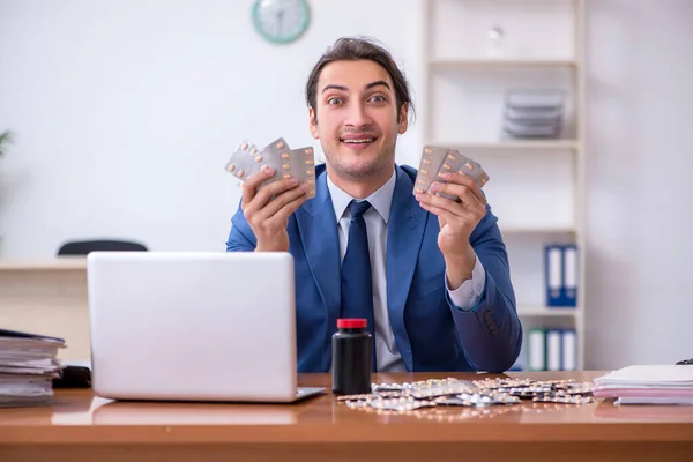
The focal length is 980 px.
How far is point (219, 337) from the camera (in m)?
1.348
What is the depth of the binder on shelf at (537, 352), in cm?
460.9
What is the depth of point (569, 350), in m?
4.582
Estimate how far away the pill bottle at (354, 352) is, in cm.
145.9
